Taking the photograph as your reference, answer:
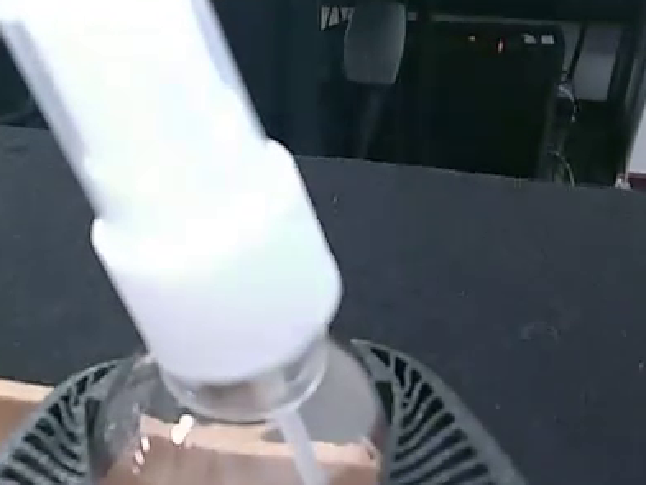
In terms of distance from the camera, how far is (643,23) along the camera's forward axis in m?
1.491

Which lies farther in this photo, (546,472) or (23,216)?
(23,216)

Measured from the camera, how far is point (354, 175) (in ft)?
1.069

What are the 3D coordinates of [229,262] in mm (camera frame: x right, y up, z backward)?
(-11, -2, -90)

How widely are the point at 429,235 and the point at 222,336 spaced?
207 millimetres

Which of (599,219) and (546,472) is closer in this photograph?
(546,472)

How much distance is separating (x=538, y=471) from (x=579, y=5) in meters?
1.464

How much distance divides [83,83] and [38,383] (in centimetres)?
17.7

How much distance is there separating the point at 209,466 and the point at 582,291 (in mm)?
198

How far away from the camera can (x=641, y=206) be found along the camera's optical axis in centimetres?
30.6

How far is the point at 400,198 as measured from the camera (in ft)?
1.024

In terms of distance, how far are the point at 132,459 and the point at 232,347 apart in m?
0.022

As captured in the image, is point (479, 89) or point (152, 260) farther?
point (479, 89)

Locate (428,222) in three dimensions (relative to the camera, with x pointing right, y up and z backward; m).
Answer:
(0.042, 0.008, -0.299)

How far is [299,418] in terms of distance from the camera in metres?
0.101

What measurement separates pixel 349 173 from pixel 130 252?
242mm

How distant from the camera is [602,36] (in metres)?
1.533

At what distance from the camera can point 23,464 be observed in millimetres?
94

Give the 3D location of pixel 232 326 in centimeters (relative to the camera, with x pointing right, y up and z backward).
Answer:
(-1.1, -1.0, -9.3)

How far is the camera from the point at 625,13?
4.902ft

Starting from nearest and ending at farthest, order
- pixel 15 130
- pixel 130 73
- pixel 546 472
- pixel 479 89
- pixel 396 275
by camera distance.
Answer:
pixel 130 73 → pixel 546 472 → pixel 396 275 → pixel 15 130 → pixel 479 89

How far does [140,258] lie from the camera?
9.0cm

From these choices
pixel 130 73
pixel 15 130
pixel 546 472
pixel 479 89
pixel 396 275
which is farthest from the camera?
pixel 479 89
